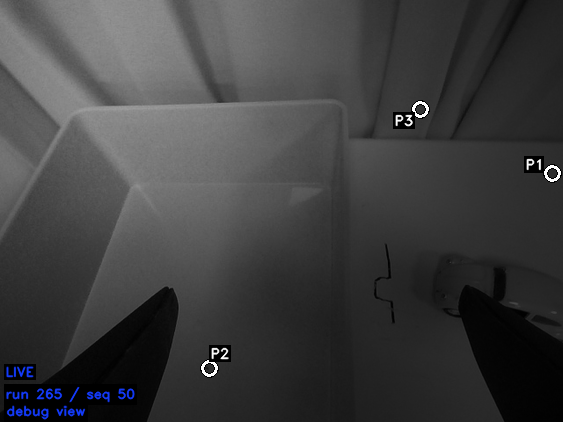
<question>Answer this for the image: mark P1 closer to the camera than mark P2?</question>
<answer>no</answer>
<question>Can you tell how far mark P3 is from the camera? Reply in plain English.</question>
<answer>The depth is 33.4cm.</answer>
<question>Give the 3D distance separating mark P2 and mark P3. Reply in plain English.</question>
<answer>Close to 29.9cm.</answer>
